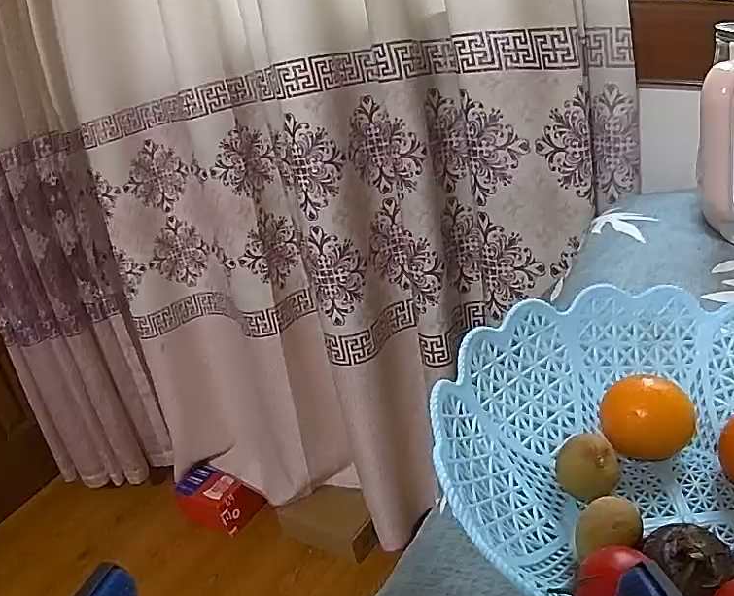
So how far away from us is the spot at pixel (194, 521) in this picture (cm)? -> 128.4
Say the depth of the spot at pixel (565, 29). In cm, please. -> 60.1
Range to the spot at pixel (695, 384) (cm)? -> 26.3
For this photo, is the spot at pixel (76, 444) or the spot at pixel (630, 356) closer to the camera? -> spot at pixel (630, 356)
Please report the distance between the lens and the spot at pixel (22, 26). In cm, please. -> 105.7
Where along the depth axis is the spot at pixel (78, 187), counting from the camera (cm)? -> 117.7
distance the spot at pixel (78, 187) and the spot at pixel (630, 356)
In cm, please. -> 120.5
